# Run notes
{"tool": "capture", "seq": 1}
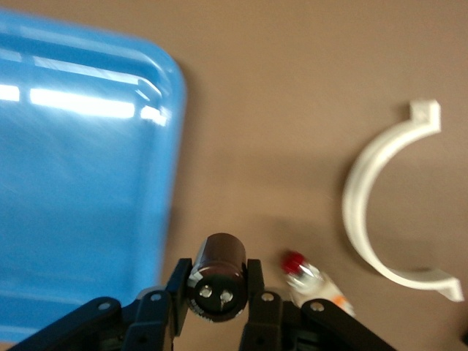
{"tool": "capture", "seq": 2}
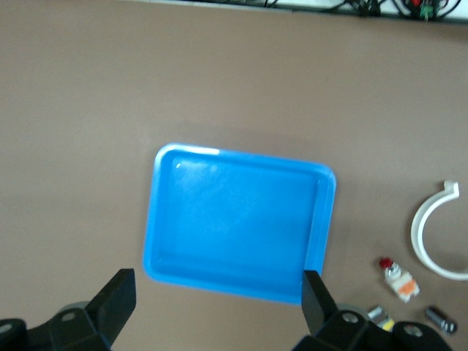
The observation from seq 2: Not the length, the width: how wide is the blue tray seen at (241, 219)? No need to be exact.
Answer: 34 centimeters
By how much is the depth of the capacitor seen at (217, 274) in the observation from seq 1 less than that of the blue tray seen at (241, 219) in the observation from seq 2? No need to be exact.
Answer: 42 centimeters
